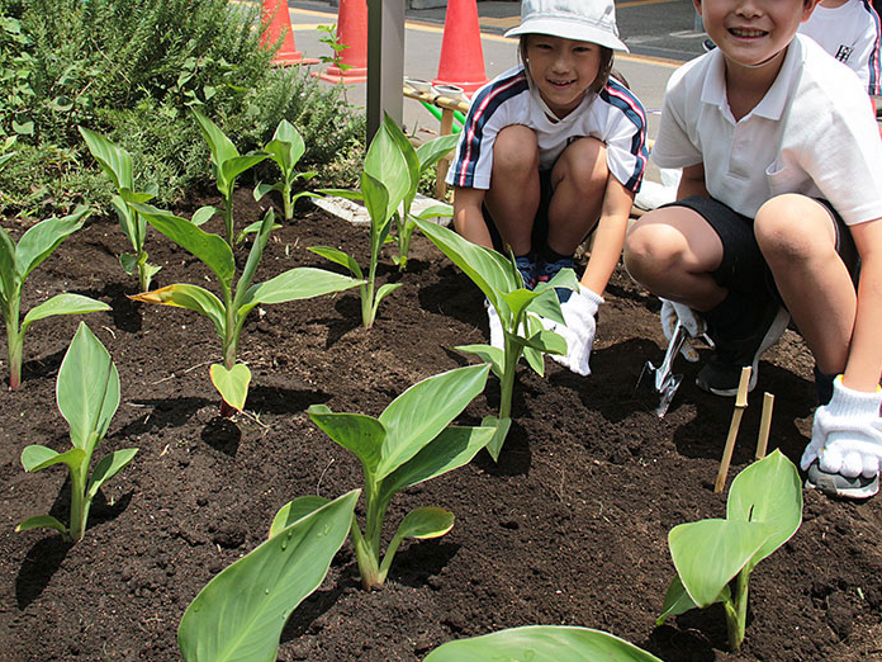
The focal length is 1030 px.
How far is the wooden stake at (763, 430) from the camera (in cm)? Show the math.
Edges: (769, 393), (760, 459)
True span ≈ 10.7 cm
Span in the image = √((769 - 760)² + (459 - 393)²) = 67 px
Depth = focal length · true span / span in the image = 1030 · 10.7 / 67 = 164.5 cm
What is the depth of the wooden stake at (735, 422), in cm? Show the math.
Edges: (748, 367), (720, 492)
True span ≈ 21.9 cm
Span in the image = √((748 - 720)² + (492 - 367)²) = 128 px
Depth = focal length · true span / span in the image = 1030 · 21.9 / 128 = 176.2 cm
